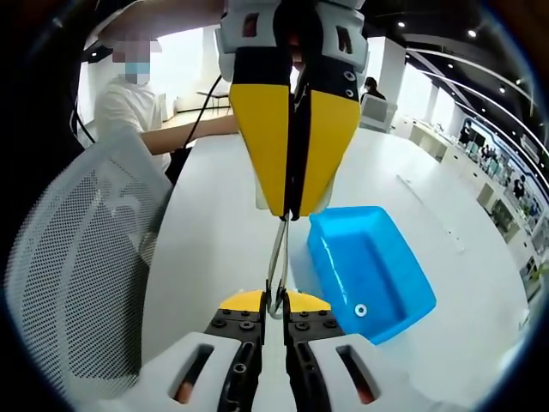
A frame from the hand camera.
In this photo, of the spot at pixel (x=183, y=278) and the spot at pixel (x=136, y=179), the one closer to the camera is the spot at pixel (x=183, y=278).
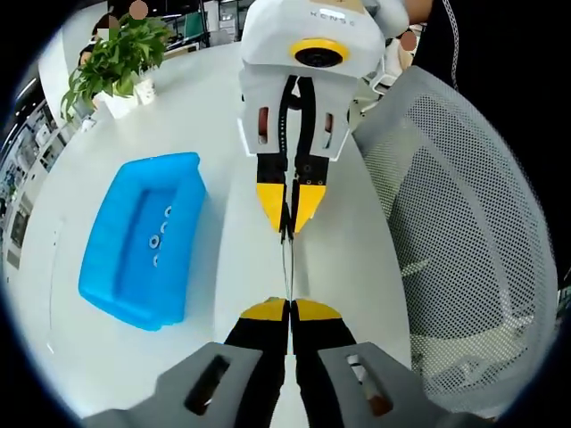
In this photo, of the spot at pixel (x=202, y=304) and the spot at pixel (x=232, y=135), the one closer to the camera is the spot at pixel (x=202, y=304).
